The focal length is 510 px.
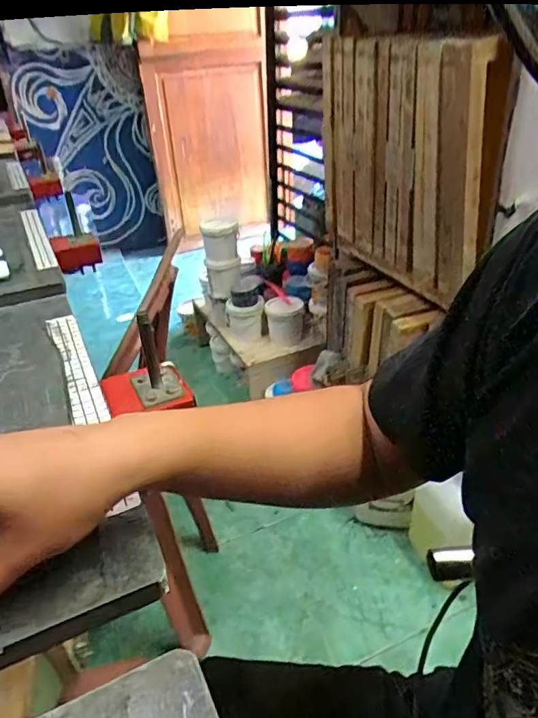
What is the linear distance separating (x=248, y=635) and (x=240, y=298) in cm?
96.6

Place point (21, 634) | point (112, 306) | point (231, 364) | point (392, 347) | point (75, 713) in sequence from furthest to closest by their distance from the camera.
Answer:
point (112, 306)
point (231, 364)
point (392, 347)
point (21, 634)
point (75, 713)

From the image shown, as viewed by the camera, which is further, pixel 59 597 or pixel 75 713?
pixel 59 597

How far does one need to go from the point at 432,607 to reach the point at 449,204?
84.9 centimetres

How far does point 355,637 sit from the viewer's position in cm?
110.2

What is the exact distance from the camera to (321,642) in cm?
108.6

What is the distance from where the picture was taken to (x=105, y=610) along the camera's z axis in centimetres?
29.8

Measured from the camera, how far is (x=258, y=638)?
1092 millimetres

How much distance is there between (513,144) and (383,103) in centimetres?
32.9

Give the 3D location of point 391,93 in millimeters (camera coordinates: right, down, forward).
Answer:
(242, -526, 1020)

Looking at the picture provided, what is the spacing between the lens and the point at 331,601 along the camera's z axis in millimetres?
1164

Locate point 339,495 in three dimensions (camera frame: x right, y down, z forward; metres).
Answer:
(0.054, 0.105, 0.396)

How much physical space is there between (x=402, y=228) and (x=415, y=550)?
0.764 metres

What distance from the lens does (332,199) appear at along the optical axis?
1341mm

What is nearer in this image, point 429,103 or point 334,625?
point 429,103

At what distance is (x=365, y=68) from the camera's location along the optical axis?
109.3 centimetres

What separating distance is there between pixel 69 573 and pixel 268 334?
140.9cm

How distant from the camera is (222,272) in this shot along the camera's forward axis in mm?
1637

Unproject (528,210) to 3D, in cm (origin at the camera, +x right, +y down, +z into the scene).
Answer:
(45.3, -26.0, 90.0)

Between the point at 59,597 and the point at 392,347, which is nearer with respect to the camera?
the point at 59,597

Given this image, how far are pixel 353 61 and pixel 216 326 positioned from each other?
0.956m

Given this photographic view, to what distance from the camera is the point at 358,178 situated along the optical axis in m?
1.219

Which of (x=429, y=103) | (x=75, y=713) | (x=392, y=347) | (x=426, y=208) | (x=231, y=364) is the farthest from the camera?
(x=231, y=364)
